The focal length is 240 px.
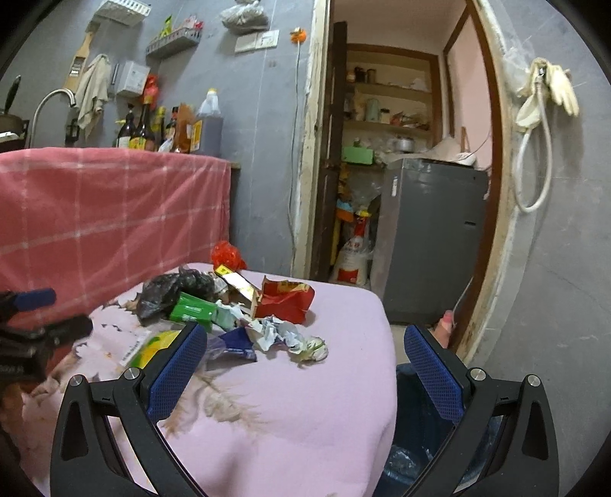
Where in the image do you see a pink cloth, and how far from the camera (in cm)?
(305, 401), 19.4 cm

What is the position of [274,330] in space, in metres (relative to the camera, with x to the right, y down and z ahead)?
(-0.033, 0.087, 0.261)

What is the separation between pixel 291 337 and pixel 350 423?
118 mm

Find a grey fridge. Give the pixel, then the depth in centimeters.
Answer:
[431,237], 99.4 centimeters

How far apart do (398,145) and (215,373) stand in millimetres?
2006

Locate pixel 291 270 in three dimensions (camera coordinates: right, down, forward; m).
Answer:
(-0.038, 0.055, 0.802)

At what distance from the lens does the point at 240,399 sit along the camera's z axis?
7.39 inches

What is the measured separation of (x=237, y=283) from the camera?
361 mm

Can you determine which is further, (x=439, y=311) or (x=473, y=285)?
(x=439, y=311)

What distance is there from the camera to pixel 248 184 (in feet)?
2.459

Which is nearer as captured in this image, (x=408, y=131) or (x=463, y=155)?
(x=463, y=155)

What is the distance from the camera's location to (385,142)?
1725 mm

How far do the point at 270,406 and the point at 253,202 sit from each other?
2.206ft

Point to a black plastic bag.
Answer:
(172, 290)

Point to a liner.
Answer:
[412,439]

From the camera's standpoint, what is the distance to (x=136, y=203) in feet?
1.164

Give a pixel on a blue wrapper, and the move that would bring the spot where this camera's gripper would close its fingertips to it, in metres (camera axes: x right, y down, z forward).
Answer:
(233,342), offset (-0.076, 0.057, 0.102)

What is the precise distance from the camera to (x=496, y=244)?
619 mm

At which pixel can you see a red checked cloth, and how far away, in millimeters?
(107, 213), 292 millimeters

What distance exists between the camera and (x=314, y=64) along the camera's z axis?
0.596 m

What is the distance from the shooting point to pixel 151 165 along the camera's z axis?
37.3 cm

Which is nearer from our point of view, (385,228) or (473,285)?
(473,285)

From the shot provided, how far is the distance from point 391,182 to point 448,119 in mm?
998
